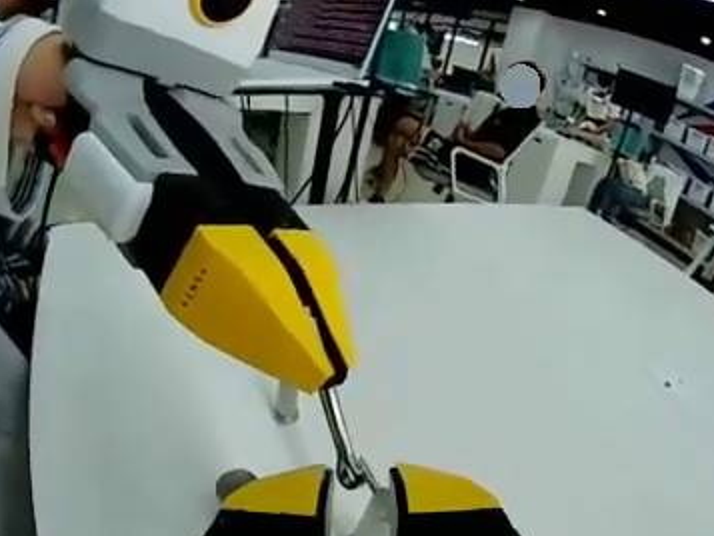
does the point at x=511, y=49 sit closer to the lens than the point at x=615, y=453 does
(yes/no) no
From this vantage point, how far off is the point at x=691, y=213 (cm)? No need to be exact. It's roughly 366 cm from the lens.
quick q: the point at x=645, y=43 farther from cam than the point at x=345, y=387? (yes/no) yes
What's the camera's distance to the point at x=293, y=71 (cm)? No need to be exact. Somewhere near 63 cm.
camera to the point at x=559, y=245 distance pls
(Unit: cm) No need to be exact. 71 cm from the camera.
